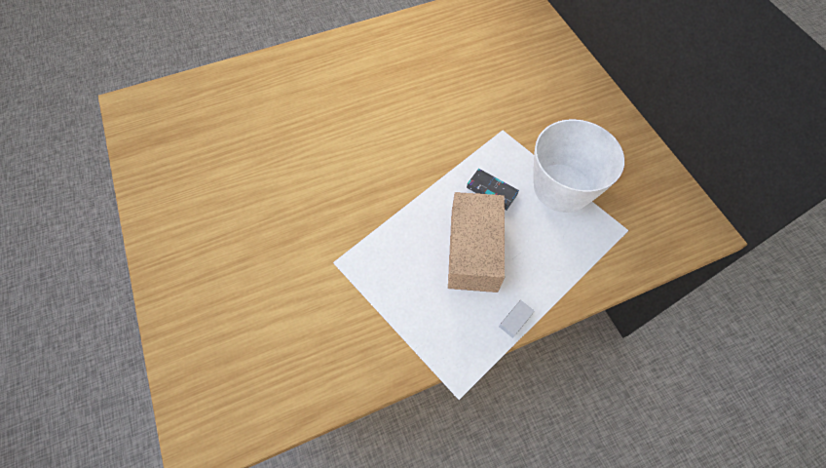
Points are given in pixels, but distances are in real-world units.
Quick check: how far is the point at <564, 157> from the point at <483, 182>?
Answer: Roughly 19.5 cm.
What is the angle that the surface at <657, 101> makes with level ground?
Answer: Roughly 90°.
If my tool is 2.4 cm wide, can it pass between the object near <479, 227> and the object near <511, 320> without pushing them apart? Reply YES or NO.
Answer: YES.
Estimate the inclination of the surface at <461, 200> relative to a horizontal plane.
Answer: Roughly 0°.
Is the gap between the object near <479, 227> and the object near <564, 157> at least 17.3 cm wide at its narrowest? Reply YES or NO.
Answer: NO.
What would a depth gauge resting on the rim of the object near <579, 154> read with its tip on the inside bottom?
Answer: Roughly 11.9 cm.
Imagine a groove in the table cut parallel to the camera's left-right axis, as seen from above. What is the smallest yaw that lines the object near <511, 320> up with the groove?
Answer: Roughly 48°.
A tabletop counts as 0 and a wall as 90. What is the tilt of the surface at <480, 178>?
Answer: Roughly 0°.
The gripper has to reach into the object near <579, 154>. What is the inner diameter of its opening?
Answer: Roughly 16.8 cm.
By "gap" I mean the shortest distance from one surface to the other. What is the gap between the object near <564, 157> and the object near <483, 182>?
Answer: Roughly 3.4 cm.
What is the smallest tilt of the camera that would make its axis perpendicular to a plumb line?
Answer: Roughly 63°.
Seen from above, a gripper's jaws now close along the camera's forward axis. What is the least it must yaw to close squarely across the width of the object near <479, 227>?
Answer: Roughly 85°.
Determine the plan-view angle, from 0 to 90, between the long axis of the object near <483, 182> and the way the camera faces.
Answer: Roughly 57°.
